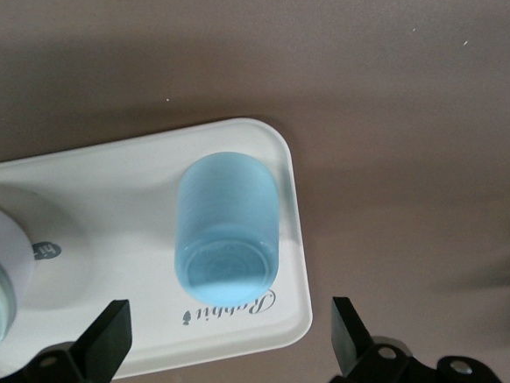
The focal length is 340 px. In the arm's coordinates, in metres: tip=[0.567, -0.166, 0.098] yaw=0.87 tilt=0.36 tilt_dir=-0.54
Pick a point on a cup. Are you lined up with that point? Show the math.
Cup: pixel (227, 237)
Spot straight below the gripper: (232, 289)
Gap right in the image: about -0.001 m
Gap up in the image: about 0.029 m
Image right, in the arm's axes = (cos(yaw), sin(yaw)) = (cos(0.87), sin(0.87)) = (0.645, 0.764)
Image up, in the arm's axes = (-sin(yaw), cos(yaw)) = (-0.764, 0.645)
Move = gap right * image right + gap up * image up = -0.001 * (0.645, 0.764) + 0.029 * (-0.764, 0.645) = (-0.023, 0.018) m
Goal = tip + move = (0.567, -0.166) + (-0.023, 0.018) = (0.544, -0.148) m
Distance to move = sqrt((-0.023)^2 + 0.018^2) = 0.029 m
Lined up (within 0.02 m)? 0.029 >= 0.02, so no
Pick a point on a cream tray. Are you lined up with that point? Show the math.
Cream tray: pixel (102, 216)
Spot straight below the gripper: (232, 289)
Gap right in the image: about -0.099 m
Gap up in the image: about -0.007 m (as if seen from straight overhead; perspective puts the point's pixel above the landing spot)
Image right, in the arm's axes = (cos(yaw), sin(yaw)) = (cos(0.87), sin(0.87)) = (0.645, 0.764)
Image up, in the arm's axes = (-sin(yaw), cos(yaw)) = (-0.764, 0.645)
Move = gap right * image right + gap up * image up = -0.099 * (0.645, 0.764) + (-0.007) * (-0.764, 0.645) = (-0.059, -0.080) m
Goal = tip + move = (0.567, -0.166) + (-0.059, -0.080) = (0.508, -0.246) m
Distance to move = sqrt((-0.059)^2 + (-0.080)^2) = 0.099 m
Lined up (within 0.02 m)? 0.099 >= 0.02, so no
